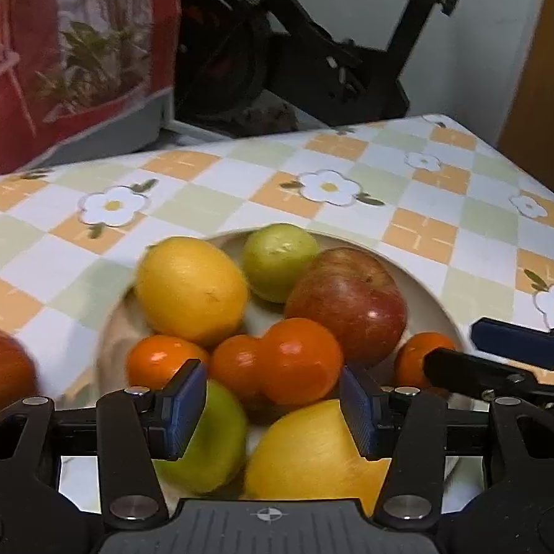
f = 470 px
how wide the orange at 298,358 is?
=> My estimate is 3.5 centimeters.
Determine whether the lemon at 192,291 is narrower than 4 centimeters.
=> nope
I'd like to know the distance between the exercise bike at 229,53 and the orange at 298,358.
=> They're about 120.6 centimeters apart.
